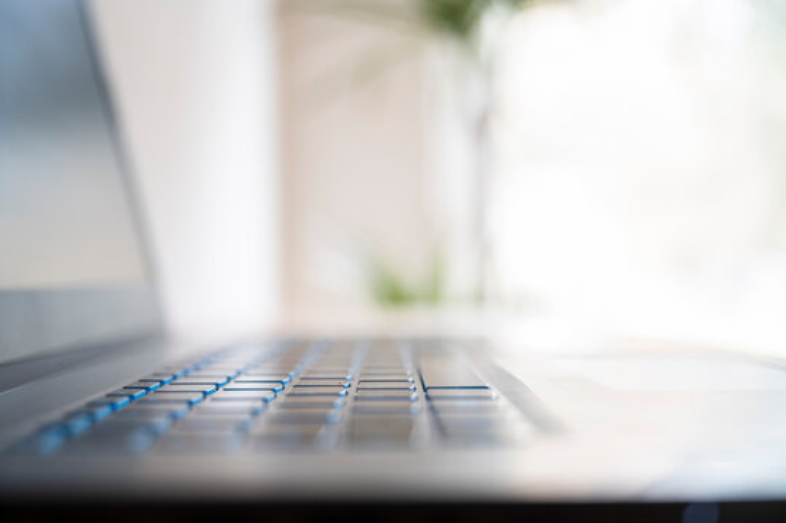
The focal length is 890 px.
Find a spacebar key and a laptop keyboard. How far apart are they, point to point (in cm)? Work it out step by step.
Spacebar key: pixel (448, 372), depth ≈ 26.0 cm
Laptop keyboard: pixel (294, 406), depth ≈ 20.3 cm
Difference in the image plane ≈ 3.9 cm
Depth difference = 26.0 - 20.3 = 5.7 cm
Straight-line distance = sqrt(difference in the image plane^2 + depth difference^2) = sqrt(3.9^2 + 5.7^2) = 6.9 cm
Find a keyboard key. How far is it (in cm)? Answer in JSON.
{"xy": [199, 443], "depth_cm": 17.5}
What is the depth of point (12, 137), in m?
0.263
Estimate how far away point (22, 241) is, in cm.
26.3
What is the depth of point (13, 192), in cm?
26.1
